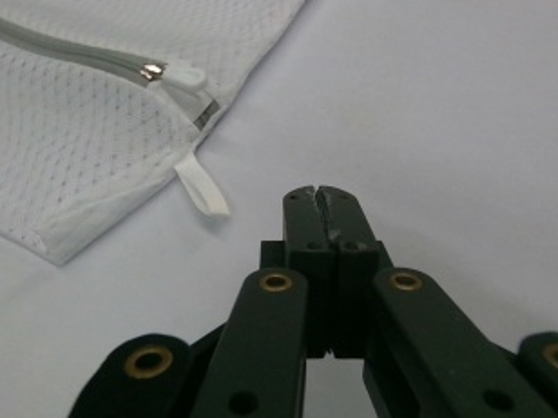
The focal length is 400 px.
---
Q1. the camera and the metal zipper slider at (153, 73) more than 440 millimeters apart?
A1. nope

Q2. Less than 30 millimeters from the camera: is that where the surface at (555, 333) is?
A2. nope

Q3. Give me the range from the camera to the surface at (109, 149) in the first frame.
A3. 183 millimeters

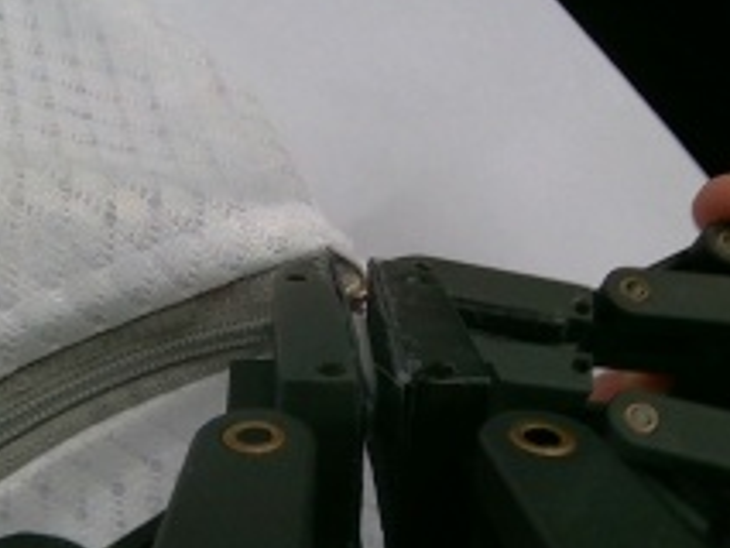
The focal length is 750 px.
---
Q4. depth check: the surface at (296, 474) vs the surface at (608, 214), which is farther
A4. the surface at (608, 214)

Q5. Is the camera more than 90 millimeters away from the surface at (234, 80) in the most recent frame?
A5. yep

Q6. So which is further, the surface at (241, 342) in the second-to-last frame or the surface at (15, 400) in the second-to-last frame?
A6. the surface at (15, 400) in the second-to-last frame

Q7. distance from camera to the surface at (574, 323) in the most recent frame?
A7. 129 millimeters

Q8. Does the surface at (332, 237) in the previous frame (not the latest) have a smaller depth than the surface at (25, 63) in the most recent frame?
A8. yep

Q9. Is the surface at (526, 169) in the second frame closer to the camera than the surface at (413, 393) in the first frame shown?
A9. nope

